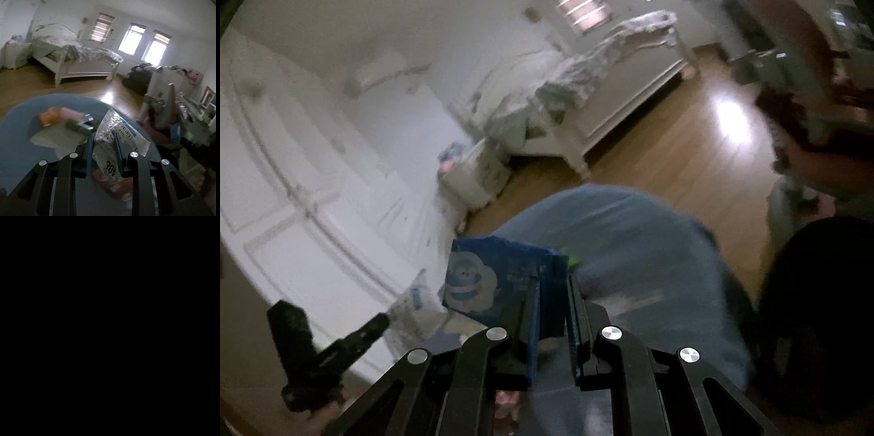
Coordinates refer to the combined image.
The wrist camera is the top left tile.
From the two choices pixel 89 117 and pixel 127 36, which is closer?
pixel 89 117

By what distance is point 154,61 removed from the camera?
3.074 meters

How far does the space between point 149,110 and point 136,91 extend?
2.123m

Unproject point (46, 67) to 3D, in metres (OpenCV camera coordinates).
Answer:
(-1.484, -0.990, 2.007)

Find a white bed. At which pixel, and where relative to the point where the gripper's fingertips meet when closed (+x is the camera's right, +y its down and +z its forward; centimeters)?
[76, 56], offset (-48.2, -85.9, 129.6)

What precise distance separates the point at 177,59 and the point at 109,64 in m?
2.170

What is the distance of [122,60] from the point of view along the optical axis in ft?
9.112

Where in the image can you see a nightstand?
(16,55)

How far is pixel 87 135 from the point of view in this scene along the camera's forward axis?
300 mm

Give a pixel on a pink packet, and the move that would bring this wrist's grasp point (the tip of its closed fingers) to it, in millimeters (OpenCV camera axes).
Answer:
[71,113], offset (-116, -19, 198)

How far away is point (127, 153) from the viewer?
87mm

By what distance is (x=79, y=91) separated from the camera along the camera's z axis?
1.690 metres

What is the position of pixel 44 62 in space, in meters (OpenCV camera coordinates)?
(-1.256, -0.918, 1.608)

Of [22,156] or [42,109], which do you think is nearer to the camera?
[22,156]

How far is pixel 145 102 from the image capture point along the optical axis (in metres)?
0.889

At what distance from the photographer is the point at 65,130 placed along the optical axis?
277 mm

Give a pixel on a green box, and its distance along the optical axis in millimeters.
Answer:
(78, 126), 301 millimeters

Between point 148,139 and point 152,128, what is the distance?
1.545ft

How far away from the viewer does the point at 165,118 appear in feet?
2.290

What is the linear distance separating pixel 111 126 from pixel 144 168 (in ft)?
0.249

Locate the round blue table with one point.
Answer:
(15, 149)

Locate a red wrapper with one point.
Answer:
(106, 181)

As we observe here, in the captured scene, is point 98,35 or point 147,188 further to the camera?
point 98,35
